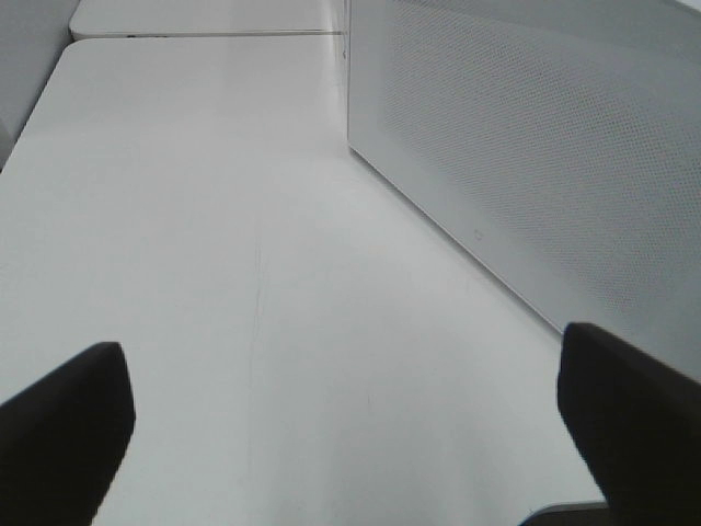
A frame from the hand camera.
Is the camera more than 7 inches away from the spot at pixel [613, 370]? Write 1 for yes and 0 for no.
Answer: 0
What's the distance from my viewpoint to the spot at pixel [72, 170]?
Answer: 21.3 inches or so.
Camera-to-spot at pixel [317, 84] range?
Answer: 25.1 inches from the camera.
